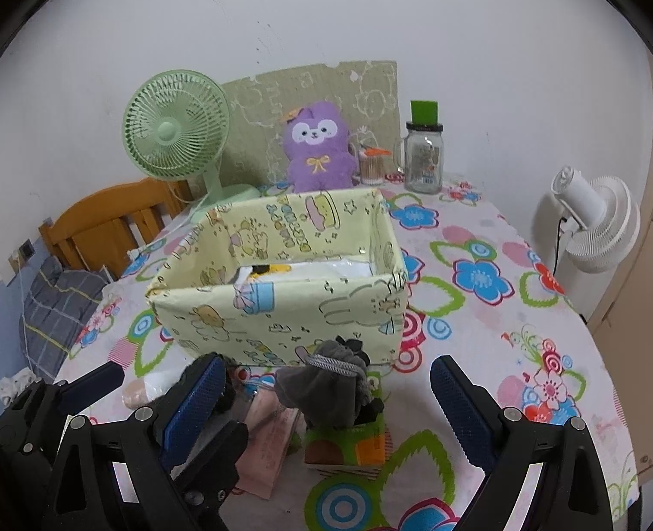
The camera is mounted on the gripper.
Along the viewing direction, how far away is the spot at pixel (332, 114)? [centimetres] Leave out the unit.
49.5
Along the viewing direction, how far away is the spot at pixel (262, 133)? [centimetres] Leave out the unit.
56.6
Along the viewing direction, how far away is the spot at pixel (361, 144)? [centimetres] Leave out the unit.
57.2
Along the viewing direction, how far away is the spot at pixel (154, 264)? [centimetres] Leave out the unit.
40.7
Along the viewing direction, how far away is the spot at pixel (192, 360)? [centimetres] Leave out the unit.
23.5
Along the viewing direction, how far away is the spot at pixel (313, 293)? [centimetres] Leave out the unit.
15.8
